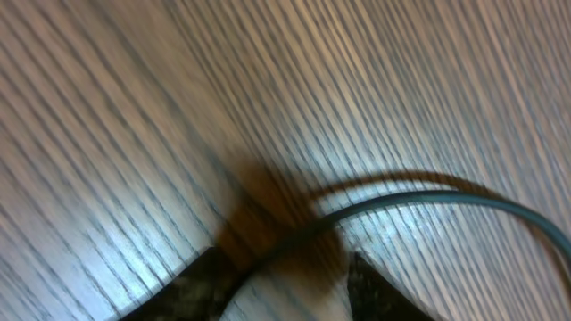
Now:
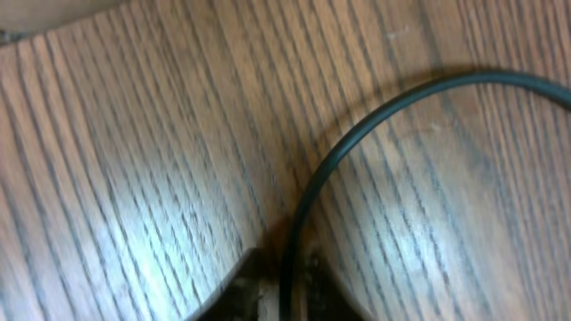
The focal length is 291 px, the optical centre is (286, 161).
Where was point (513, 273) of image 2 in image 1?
[191, 61]
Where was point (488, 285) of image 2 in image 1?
[170, 80]
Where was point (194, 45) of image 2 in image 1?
out of view
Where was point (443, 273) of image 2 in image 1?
[117, 77]
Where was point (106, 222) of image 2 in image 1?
out of view
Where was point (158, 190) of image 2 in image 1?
out of view
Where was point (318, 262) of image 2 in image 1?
on the gripper
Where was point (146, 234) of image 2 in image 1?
out of view
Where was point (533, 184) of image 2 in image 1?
out of view
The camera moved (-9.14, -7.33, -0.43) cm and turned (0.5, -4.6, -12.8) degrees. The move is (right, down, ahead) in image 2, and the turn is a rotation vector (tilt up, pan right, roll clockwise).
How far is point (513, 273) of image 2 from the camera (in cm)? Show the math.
In image 1: (191, 61)
Lens distortion: small
With the camera's turn undone = (191, 61) rotated by (-0.5, 4.6, 12.8) degrees = (240, 50)
Parallax in x = 240 − 513 = -273 px
Pixels from centre = 240 − 286 = -46 px
Depth = (focal length × move right − pixels from centre × move ahead) / parallax = (291 × (-9.14) − (-46) × (-0.43)) / (-273) = (-2659.74 − 19.78) / (-273) = -2679.52 / (-273) = 9.8 cm
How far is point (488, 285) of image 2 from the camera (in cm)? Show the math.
In image 1: (170, 80)
Lens distortion: small
With the camera's turn undone = (170, 80) rotated by (-0.5, 4.6, 12.8) degrees = (216, 64)
Parallax in x = 216 − 488 = -272 px
Pixels from centre = 216 − 286 = -70 px
Depth = (focal length × move right − pixels from centre × move ahead) / parallax = (291 × (-9.14) − (-70) × (-0.43)) / (-272) = (-2659.74 − 30.1) / (-272) = -2689.84 / (-272) = 9.9 cm
